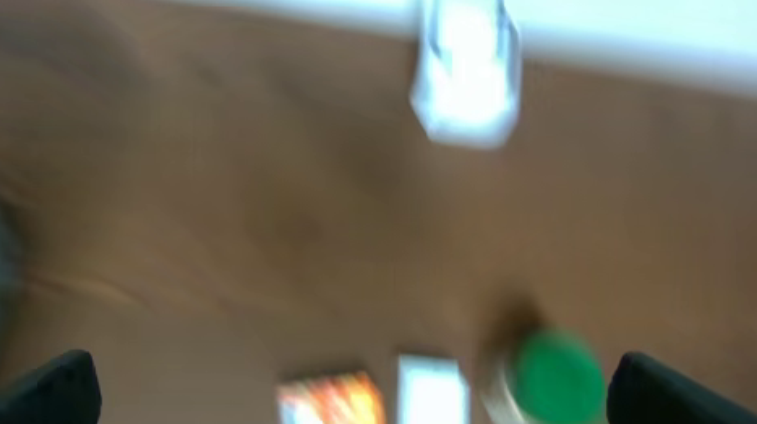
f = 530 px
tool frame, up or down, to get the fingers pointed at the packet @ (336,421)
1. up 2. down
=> 2
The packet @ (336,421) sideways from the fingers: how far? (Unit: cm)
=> left 1.2 cm
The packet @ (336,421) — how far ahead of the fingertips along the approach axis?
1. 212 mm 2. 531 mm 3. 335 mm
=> 1
